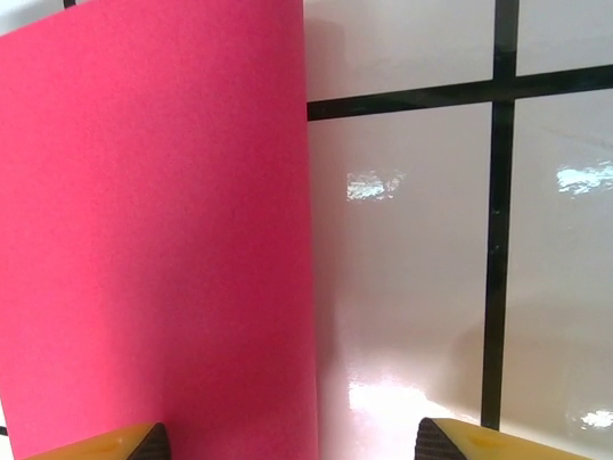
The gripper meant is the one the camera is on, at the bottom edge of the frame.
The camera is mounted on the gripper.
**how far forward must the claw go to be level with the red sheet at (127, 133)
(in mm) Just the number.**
34

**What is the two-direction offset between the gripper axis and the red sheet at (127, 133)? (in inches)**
1.4 left, 2.2 up

